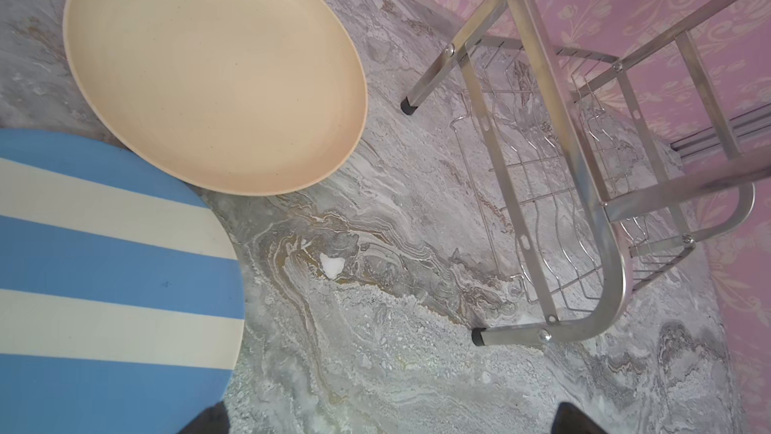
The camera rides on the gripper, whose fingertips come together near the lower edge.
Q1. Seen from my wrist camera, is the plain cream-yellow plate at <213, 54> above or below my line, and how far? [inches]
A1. 3.3 inches up

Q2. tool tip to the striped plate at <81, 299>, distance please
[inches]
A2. 7.8 inches

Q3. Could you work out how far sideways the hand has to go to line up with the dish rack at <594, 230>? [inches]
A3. 5.1 inches to the right

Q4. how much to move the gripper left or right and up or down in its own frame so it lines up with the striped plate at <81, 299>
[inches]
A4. 6.8 inches to the left; 1.1 inches down

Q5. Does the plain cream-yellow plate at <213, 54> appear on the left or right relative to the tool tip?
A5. left

